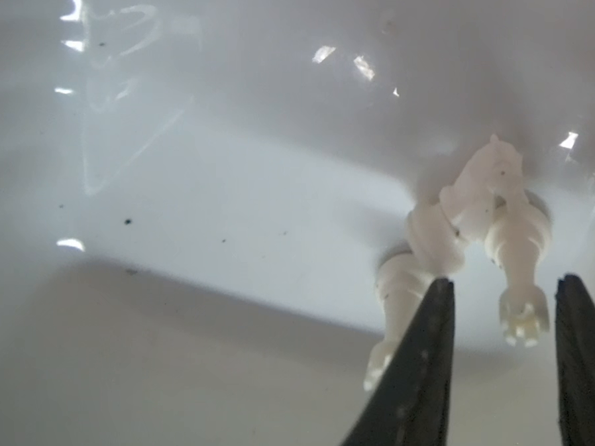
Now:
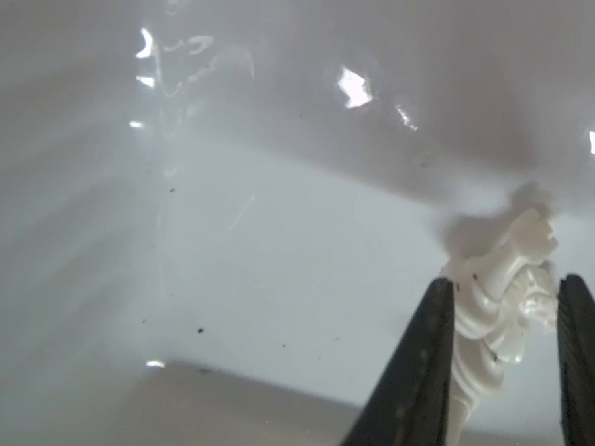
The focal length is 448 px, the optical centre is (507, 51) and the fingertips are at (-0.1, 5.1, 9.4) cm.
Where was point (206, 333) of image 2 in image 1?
[134, 224]
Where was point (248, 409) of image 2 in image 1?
[180, 314]
